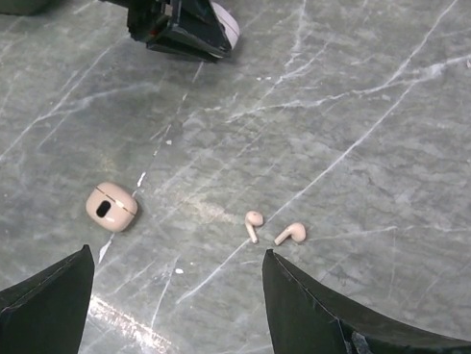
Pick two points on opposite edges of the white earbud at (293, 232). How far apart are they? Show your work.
Actual span ≈ 2.4 cm
Opposite edges: (279, 234), (305, 231)
Apparent span = √((305 − 279)² + (234 − 231)²) = 26 px
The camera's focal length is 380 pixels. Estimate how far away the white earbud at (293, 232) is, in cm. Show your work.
Depth = focal length × actual span ÷ apparent span = 380 × 2.4 ÷ 26 = 35.1 cm
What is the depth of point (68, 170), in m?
0.442
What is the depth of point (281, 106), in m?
0.405
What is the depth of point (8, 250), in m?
0.438
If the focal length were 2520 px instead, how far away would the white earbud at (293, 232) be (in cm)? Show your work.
Depth = focal length × actual span ÷ apparent span = 2520 × 2.4 ÷ 26 = 232.6 cm
